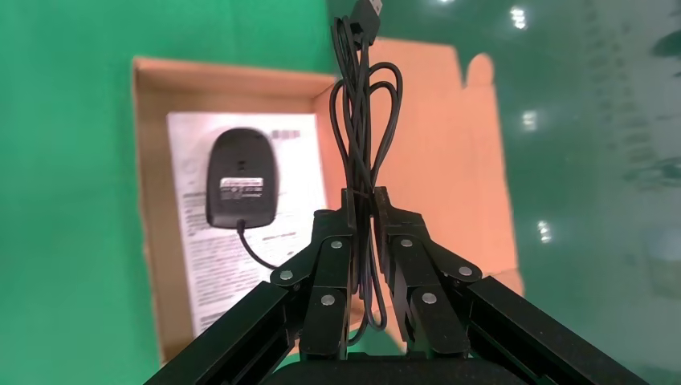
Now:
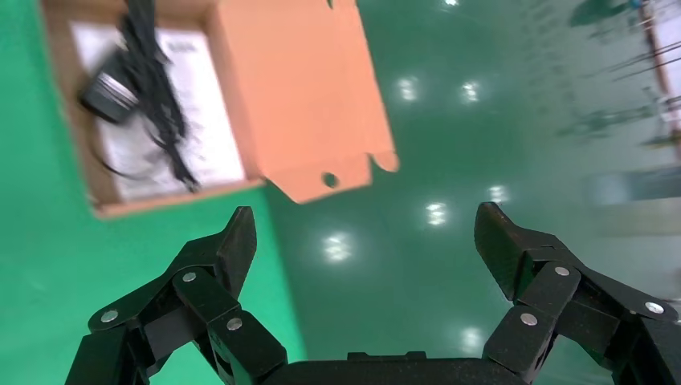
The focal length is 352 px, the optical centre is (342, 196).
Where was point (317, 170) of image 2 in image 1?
hidden
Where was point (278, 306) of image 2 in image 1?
out of view
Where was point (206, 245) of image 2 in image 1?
on the gripper
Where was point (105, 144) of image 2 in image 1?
[187, 268]
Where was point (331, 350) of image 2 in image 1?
out of view
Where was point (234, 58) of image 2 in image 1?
hidden
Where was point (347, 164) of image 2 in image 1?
hidden
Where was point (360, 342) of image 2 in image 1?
out of view
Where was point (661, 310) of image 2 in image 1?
on the gripper
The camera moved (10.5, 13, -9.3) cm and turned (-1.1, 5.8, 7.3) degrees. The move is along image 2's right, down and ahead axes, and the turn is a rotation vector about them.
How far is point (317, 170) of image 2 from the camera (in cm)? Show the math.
Same point in image 1: hidden, so can't triangulate
Depth by eye: about 46.5 cm
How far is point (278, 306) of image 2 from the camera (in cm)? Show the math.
Same point in image 1: out of view, so can't triangulate
Depth by eye: about 46.6 cm
